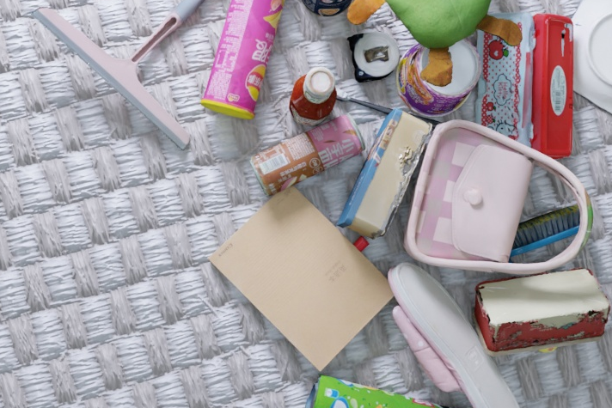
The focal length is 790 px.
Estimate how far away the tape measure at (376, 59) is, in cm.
107.9
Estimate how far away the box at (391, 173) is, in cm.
104.1
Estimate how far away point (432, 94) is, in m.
1.01
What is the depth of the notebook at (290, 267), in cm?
104.7
